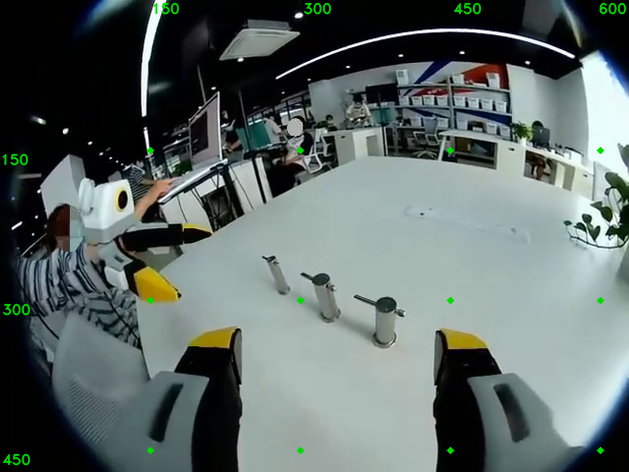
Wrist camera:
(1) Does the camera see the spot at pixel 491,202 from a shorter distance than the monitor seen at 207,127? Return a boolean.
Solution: true
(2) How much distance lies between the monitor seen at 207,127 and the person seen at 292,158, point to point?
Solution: 185.2 centimeters
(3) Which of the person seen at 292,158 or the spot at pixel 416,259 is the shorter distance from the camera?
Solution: the spot at pixel 416,259
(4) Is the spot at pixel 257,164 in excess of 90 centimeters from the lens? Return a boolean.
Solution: true
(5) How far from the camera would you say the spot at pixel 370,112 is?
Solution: 388.0 centimeters
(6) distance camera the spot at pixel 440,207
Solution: 44.6 centimeters
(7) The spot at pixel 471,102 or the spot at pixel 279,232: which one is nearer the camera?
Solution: the spot at pixel 279,232
